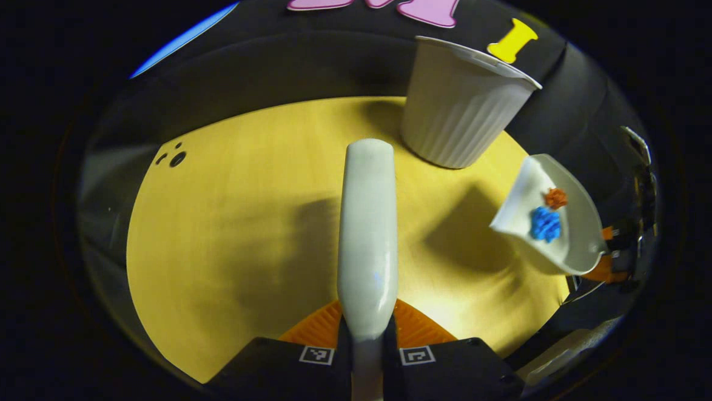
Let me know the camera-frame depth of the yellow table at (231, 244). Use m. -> Close to 0.190 metres.
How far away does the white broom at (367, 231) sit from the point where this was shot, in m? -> The depth is 0.102 metres.
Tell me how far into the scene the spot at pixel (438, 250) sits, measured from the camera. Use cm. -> Depth: 20.2 centimetres.
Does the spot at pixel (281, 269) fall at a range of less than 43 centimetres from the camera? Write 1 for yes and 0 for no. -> 1
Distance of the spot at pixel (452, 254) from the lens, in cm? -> 20.0 centimetres or so.
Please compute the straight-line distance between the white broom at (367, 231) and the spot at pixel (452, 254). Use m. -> Roughly 0.154 metres in a straight line.
